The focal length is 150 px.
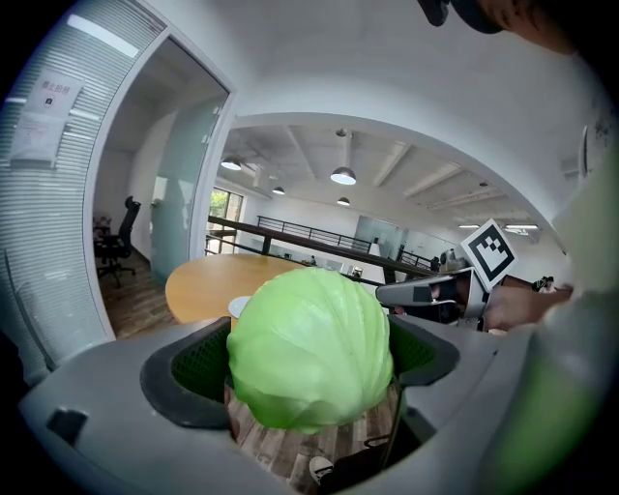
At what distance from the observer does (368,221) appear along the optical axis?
696.3cm

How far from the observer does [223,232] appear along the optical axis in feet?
19.996

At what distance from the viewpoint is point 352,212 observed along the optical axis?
691.1 centimetres

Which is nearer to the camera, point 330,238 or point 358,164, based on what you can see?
point 358,164

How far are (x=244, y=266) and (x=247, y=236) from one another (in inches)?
265.57

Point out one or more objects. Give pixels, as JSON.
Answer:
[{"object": "cabbage", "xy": [312, 349]}]

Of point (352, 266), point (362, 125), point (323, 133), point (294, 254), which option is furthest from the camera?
point (294, 254)

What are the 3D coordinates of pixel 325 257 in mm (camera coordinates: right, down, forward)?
(803, 586, 6638)

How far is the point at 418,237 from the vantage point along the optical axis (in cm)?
652.7

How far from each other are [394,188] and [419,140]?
5906mm

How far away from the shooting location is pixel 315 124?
1251mm

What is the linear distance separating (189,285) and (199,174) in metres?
1.163

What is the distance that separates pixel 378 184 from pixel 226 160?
19.082ft

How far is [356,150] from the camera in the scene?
4.010m

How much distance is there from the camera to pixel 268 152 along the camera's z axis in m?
4.875

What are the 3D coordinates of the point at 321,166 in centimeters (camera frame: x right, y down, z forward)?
(56.7, -327.6, 563.7)

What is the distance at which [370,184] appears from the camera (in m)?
6.182

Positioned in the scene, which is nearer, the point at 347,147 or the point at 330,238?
the point at 347,147
